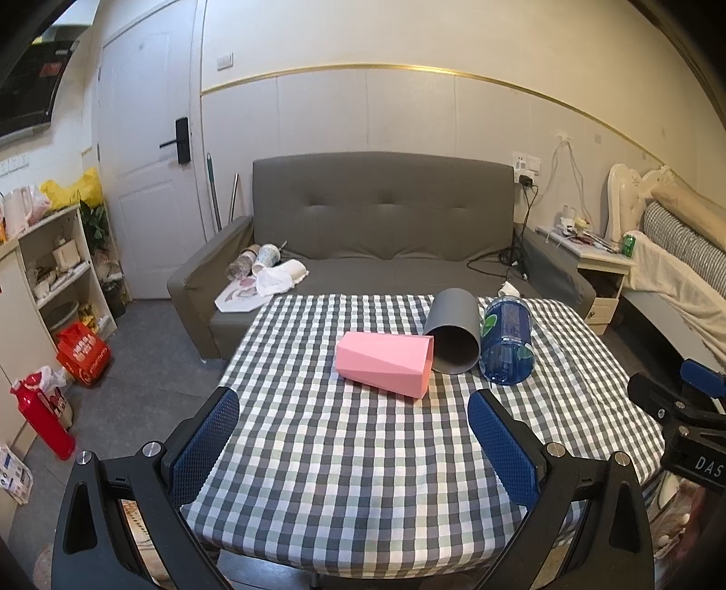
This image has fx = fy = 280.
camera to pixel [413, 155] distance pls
around 100.3cm
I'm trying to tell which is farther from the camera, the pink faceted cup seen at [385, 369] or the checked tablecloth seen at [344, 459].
the pink faceted cup
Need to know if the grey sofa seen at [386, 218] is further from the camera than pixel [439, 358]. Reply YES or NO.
YES
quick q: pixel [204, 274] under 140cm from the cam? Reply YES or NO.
YES
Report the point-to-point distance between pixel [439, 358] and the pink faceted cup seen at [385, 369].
around 9.7cm
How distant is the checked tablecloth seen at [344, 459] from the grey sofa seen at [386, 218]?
around 100.9cm
